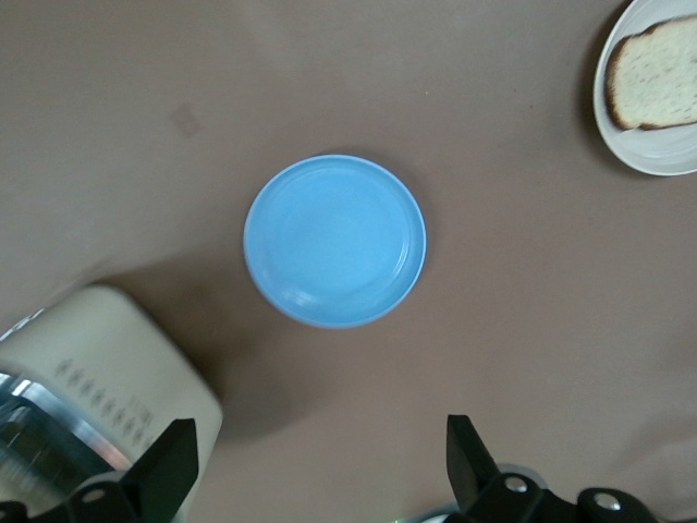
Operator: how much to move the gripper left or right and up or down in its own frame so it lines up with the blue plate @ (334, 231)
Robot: 0.9 cm left; 7.3 cm up
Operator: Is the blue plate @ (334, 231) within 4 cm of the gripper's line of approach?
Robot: no
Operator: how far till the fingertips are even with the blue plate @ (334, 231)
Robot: 31.8 cm
